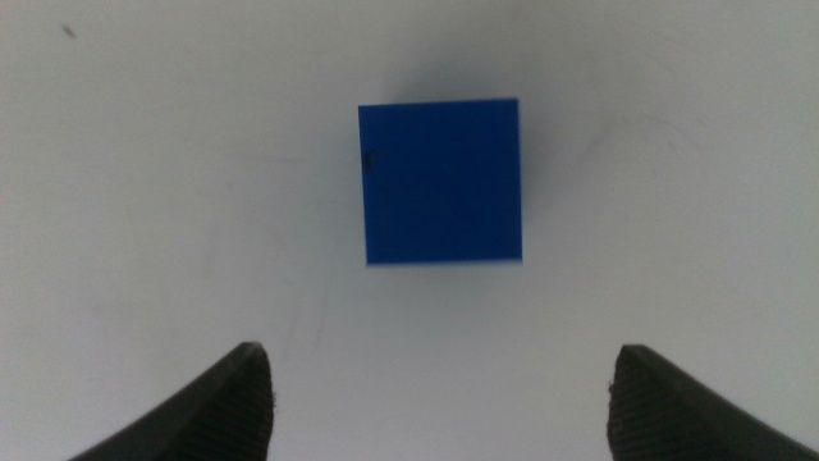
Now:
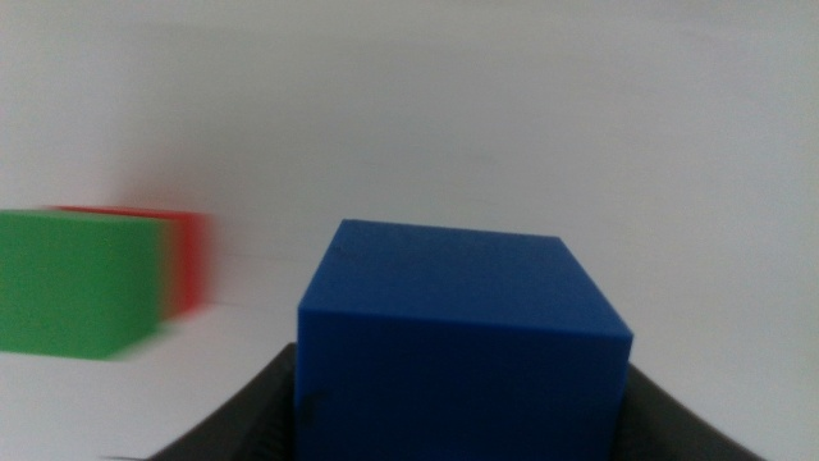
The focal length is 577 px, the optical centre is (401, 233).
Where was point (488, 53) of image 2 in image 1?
out of view
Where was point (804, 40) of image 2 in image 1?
out of view
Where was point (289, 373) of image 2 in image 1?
on the gripper
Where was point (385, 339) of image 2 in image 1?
moved
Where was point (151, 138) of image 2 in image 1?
out of view
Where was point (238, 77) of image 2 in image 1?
out of view
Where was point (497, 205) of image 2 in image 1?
out of view
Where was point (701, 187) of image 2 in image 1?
out of view
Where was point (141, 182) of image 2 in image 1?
out of view
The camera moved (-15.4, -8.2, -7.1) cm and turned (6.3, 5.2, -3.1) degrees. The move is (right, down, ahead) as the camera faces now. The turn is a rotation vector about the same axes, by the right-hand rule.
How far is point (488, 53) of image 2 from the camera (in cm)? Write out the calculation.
Match in image 1: out of view, so can't triangulate
Depth by eye ≈ 29.8 cm
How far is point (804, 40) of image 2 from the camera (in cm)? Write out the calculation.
Match in image 1: out of view, so can't triangulate
Depth by eye ≈ 30.2 cm
